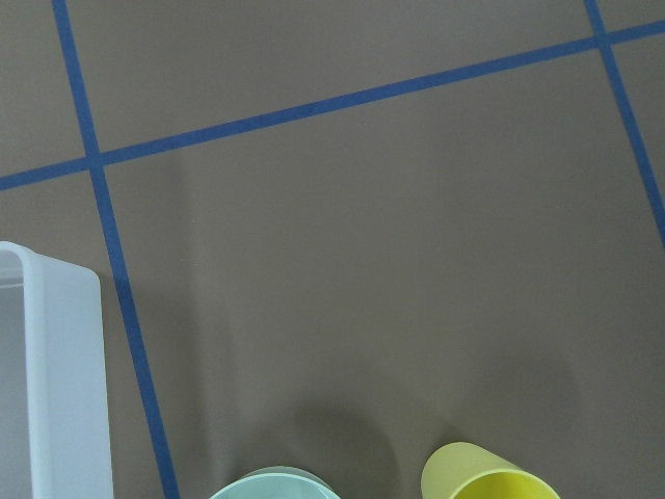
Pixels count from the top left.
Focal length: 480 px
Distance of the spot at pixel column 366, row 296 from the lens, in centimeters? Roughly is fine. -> Roughly 35 cm from the viewpoint.
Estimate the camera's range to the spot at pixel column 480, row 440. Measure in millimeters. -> It's 343 mm away.
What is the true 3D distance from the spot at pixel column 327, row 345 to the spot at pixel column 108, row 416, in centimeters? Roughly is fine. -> The distance is about 16 cm.
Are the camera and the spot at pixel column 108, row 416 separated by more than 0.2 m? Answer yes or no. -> yes
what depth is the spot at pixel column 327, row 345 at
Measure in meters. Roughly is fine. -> Estimated at 0.34 m.
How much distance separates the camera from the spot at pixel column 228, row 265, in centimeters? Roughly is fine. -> Looks like 35 cm.
